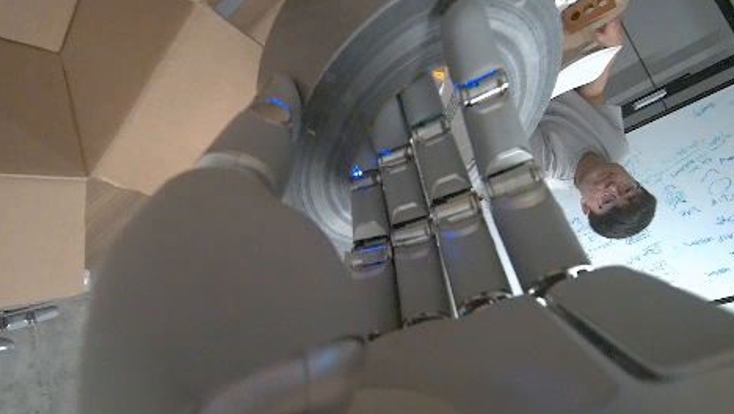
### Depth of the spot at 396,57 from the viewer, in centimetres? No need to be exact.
13 centimetres.

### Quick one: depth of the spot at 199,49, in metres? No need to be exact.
0.23 metres.

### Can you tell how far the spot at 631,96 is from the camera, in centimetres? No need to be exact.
185 centimetres.

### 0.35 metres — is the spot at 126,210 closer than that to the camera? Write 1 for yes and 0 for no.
0

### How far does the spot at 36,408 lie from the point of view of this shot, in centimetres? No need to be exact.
68 centimetres.

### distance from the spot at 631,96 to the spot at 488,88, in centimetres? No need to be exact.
219 centimetres.

